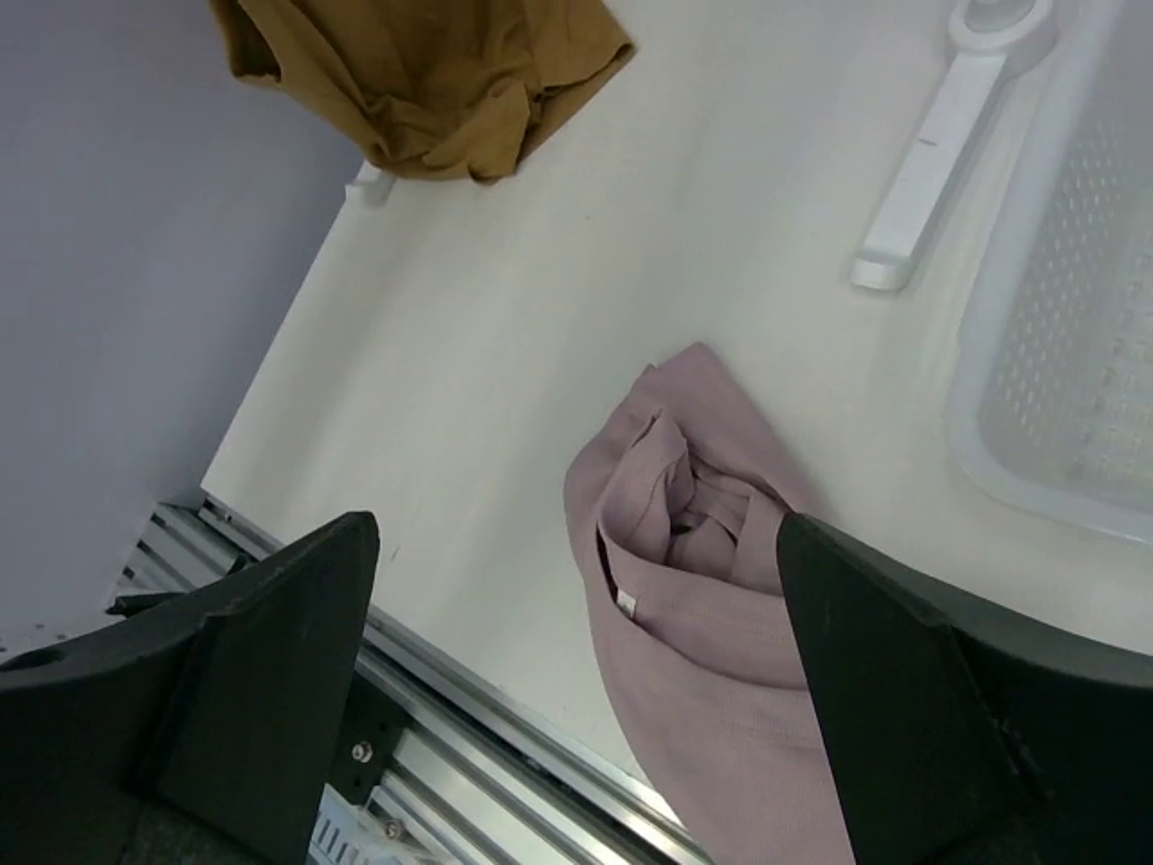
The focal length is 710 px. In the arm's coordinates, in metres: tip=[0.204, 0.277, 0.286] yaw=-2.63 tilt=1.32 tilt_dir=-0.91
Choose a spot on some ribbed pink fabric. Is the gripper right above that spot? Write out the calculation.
Ribbed pink fabric: at (678, 491)
Going straight down, the gripper lands at: (842, 657)
Error right in the image ~ -0.070 m
Error up in the image ~ 0.092 m
Image right, in the arm's axes = (cos(yaw), sin(yaw)) = (cos(-2.63), sin(-2.63)) = (-0.872, -0.490)
Image up, in the arm's axes = (-sin(yaw), cos(yaw)) = (0.490, -0.872)
Move = error right * image right + error up * image up = -0.070 * (-0.872, -0.490) + 0.092 * (0.490, -0.872) = (0.106, -0.046) m
New position = tip + move = (0.204, 0.277) + (0.106, -0.046) = (0.310, 0.231) m
Length of the move = sqrt(0.106**2 + (-0.046)**2) = 0.116 m
Lined up (within 0.02 m)? 0.116 >= 0.02, so no
